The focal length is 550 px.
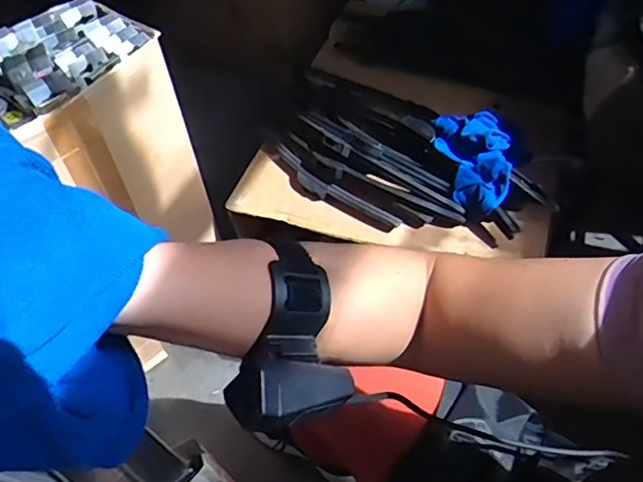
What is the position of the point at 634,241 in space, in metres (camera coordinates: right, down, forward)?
(0.639, 0.001, 1.123)

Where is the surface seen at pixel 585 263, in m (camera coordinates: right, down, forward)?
(0.151, 0.013, 0.314)

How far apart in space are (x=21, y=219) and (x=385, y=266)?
19.6cm

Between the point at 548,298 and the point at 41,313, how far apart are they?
0.824ft

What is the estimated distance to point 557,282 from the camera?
30.9 cm

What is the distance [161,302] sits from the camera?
0.857ft

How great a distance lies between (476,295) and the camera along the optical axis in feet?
1.059

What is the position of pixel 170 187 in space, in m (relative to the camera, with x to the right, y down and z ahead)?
(-0.236, -0.085, 0.862)

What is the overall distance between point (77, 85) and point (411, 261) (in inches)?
19.93

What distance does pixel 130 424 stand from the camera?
28.0cm

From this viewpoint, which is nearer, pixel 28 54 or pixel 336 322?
pixel 336 322

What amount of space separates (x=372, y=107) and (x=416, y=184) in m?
0.218

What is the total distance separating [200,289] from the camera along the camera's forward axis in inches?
10.73

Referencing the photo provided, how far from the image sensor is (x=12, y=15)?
1486 millimetres

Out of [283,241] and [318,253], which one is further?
[283,241]

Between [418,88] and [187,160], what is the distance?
0.454 m

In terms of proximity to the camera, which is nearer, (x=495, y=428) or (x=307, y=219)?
(x=495, y=428)

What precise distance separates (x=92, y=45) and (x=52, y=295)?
594 mm

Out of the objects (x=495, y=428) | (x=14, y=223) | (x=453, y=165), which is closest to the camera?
(x=14, y=223)

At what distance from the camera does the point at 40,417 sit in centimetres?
23.7

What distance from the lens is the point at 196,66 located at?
5.089 feet

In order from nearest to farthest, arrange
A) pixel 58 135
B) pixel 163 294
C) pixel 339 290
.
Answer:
pixel 163 294
pixel 339 290
pixel 58 135

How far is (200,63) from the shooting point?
1.540m
